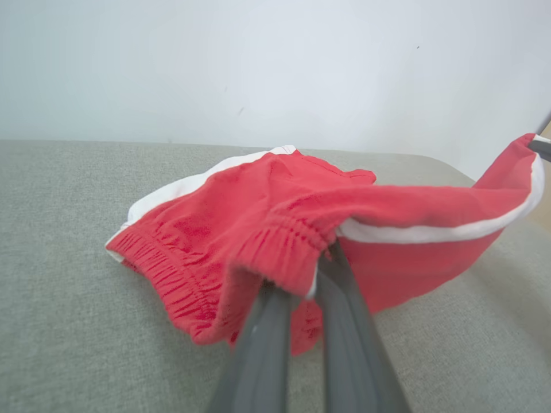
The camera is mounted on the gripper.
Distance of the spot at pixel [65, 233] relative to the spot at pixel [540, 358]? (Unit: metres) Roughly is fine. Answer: 0.42 metres
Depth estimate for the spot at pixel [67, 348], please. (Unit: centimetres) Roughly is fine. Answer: 15 centimetres
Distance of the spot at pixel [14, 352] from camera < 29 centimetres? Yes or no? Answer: yes
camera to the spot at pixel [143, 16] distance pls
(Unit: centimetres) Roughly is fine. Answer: 41 centimetres
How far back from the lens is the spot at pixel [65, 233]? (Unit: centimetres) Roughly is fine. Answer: 21 centimetres
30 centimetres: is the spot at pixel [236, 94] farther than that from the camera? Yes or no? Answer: yes
